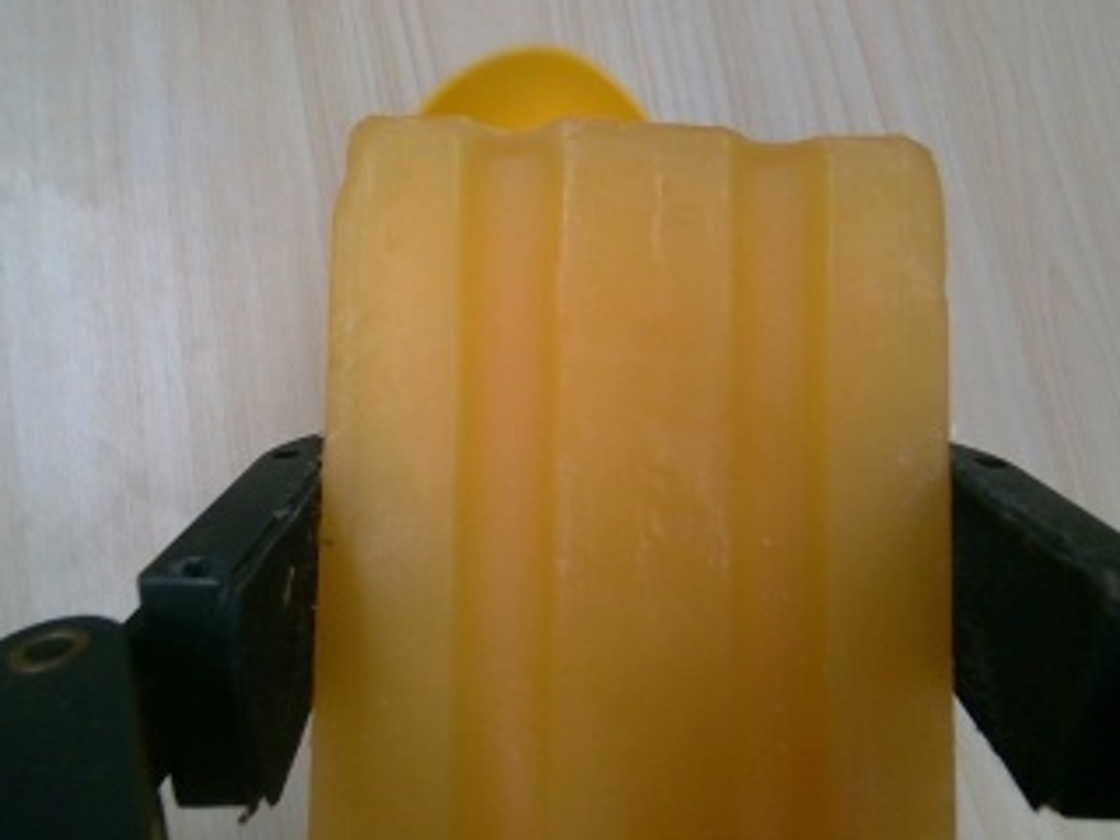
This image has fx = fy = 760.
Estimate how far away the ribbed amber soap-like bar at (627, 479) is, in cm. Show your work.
Real span ≈ 6.6 cm
Endpoints: (327, 479), (946, 479)
Apparent span = 946 − 327 = 619 px
Distance = focal length × real span ÷ apparent span = 760 × 6.6 ÷ 619 = 8.1 cm
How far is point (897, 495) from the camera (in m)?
0.08
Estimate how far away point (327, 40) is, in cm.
22.3
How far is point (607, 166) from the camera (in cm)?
8.0
